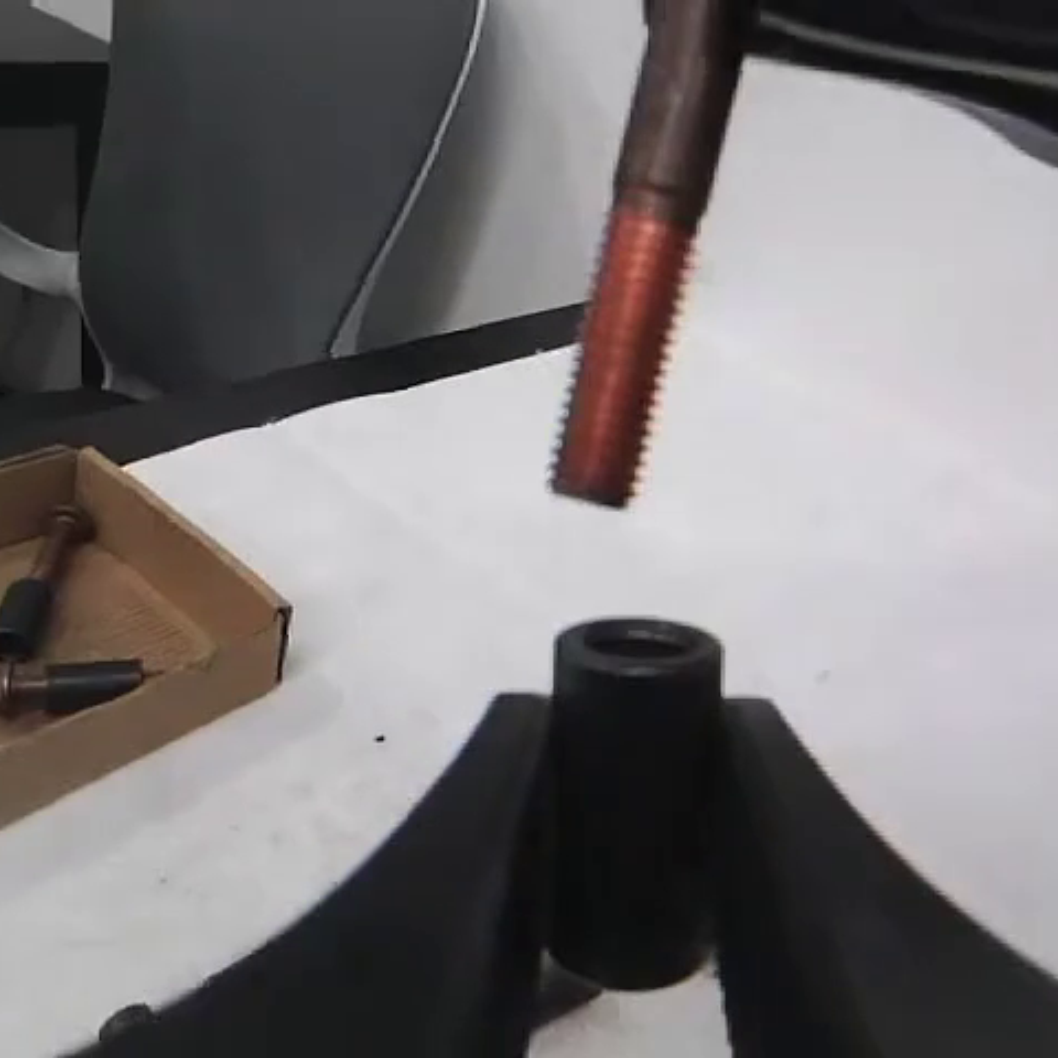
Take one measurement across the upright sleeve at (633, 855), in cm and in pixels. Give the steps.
True size ≈ 3.7 cm
Endpoints: (631, 991), (639, 618)
Apparent size = √((639 − 631)² + (991 − 618)²) = 373 px
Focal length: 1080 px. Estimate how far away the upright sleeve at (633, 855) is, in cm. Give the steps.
Distance = focal length × true size ÷ apparent size = 1080 × 3.7 ÷ 373 = 10.7 cm
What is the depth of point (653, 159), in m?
0.102
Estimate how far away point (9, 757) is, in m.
0.364
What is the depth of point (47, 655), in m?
0.446
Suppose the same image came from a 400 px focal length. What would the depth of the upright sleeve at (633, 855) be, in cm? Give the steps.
Distance = focal length × true size ÷ apparent size = 400 × 3.7 ÷ 373 = 4.0 cm
